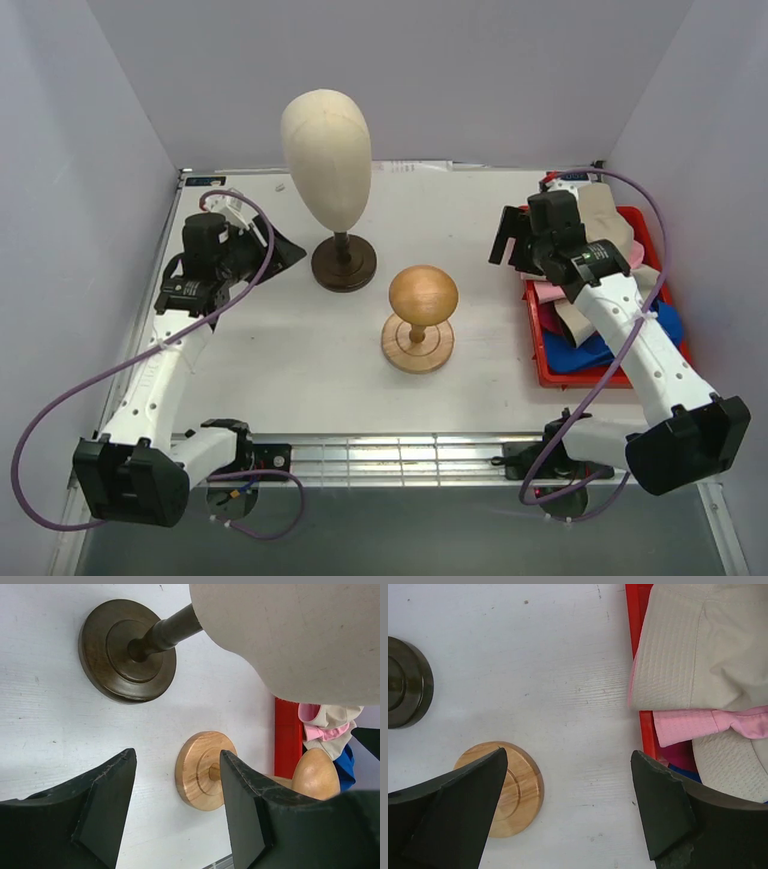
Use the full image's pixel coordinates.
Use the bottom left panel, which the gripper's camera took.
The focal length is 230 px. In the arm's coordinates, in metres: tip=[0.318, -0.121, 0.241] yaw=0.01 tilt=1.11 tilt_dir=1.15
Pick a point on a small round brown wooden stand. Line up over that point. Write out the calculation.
Small round brown wooden stand: at (199, 771)
Going straight down, the gripper lands at: (77, 749)
Error right in the image ~ 0.204 m
Error up in the image ~ -0.042 m
Image right, in the arm's axes = (cos(yaw), sin(yaw)) = (cos(0.01), sin(0.01)) = (1.000, 0.010)
Image up, in the arm's axes = (-sin(yaw), cos(yaw)) = (-0.010, 1.000)
Move = error right * image right + error up * image up = 0.204 * (1.000, 0.010) + (-0.042) * (-0.010, 1.000) = (0.204, -0.040) m
New position = tip + move = (0.318, -0.121) + (0.204, -0.040) = (0.522, -0.161) m
Distance to move = sqrt(0.204**2 + (-0.040)**2) = 0.208 m
Lined up to begin with (within 0.02 m)? 0.208 >= 0.02, so no
